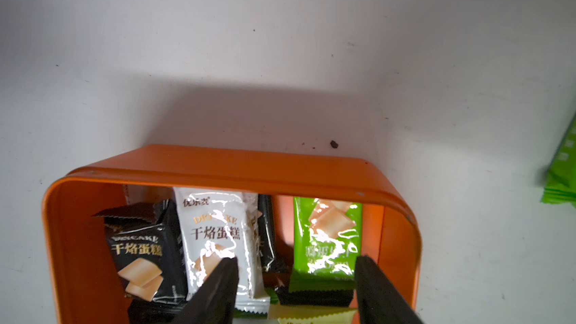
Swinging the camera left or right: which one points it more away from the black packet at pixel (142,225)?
right
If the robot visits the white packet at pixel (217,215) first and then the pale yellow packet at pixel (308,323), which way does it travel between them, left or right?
right
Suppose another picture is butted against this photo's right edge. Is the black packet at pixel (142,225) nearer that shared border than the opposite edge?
no
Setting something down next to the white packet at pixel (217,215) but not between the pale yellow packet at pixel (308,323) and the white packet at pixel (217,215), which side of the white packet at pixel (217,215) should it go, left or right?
left
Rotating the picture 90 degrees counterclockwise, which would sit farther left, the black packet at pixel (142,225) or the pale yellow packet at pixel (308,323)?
the black packet
